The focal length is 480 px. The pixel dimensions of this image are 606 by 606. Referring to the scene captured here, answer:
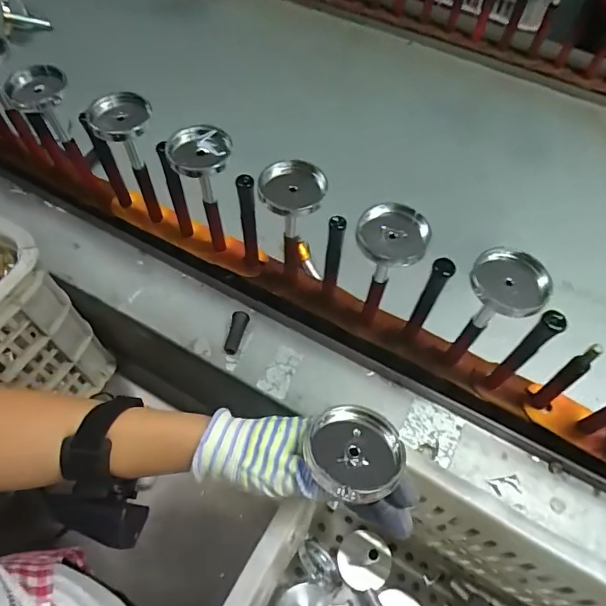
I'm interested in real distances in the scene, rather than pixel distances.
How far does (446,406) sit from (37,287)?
461 millimetres

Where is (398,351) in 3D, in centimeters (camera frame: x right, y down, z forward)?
(11.0, 5.6, 54.6)

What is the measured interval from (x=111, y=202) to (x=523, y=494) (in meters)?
0.604

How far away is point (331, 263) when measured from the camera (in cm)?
51.8

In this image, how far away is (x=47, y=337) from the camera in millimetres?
556

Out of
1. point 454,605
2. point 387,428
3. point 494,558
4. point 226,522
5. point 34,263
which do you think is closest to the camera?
point 387,428

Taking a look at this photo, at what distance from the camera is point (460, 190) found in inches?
36.30

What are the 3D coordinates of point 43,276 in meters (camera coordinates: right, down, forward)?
(-0.278, -0.028, 0.508)

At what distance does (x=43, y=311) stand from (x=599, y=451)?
0.615m

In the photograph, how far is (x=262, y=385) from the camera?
54.3 cm

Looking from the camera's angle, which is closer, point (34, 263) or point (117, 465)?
point (117, 465)

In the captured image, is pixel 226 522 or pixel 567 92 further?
pixel 567 92

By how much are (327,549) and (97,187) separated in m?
0.561

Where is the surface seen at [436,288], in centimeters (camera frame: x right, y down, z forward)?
(12.6, -1.4, 44.6)

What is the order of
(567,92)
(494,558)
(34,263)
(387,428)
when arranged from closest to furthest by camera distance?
(387,428)
(494,558)
(34,263)
(567,92)

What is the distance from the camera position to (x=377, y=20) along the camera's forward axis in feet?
3.805

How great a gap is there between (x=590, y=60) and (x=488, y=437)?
730mm

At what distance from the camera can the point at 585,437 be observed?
492mm

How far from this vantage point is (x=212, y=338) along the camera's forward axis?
572 mm

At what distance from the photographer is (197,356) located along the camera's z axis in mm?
564

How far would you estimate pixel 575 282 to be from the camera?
620 mm

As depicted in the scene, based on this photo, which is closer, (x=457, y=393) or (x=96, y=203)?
(x=457, y=393)

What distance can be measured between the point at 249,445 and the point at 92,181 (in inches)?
18.93
